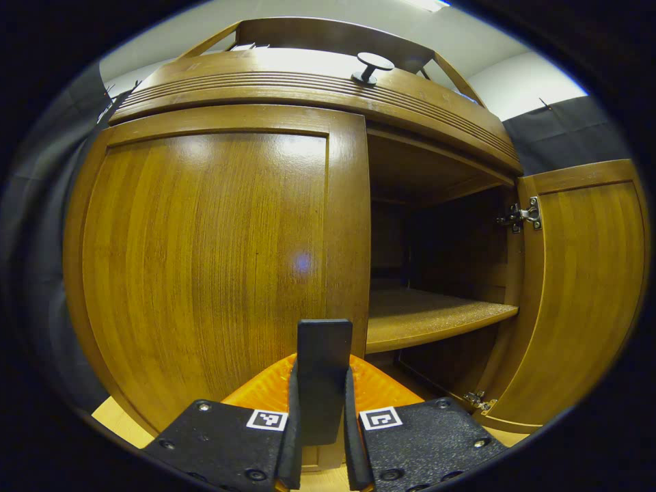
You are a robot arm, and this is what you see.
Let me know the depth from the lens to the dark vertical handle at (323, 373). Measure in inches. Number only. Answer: 4.1
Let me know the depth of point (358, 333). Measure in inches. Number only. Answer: 5.9
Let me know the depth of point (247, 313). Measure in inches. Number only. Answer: 5.3
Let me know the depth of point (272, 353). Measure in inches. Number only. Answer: 5.4
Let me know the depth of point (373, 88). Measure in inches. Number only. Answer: 6.7
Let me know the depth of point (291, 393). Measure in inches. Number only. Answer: 3.2
